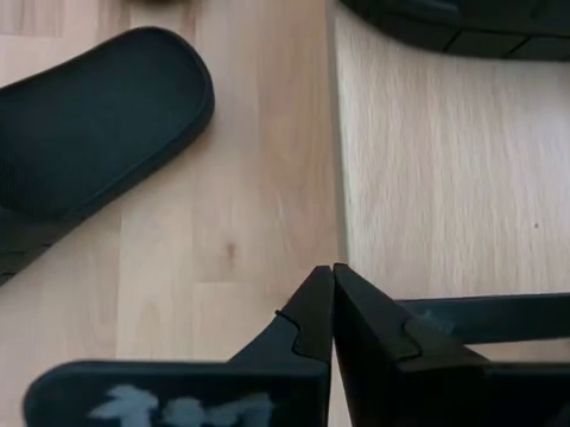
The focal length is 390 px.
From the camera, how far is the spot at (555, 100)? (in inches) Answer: ~6.1 in
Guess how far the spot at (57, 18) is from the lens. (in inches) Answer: ~10.8 in
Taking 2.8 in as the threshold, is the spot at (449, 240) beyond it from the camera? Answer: Yes
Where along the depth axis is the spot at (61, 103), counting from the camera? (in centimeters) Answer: ~24.0 cm
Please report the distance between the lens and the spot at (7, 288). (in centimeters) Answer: ~23.8 cm
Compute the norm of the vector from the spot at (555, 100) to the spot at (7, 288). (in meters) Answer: ~0.311 m
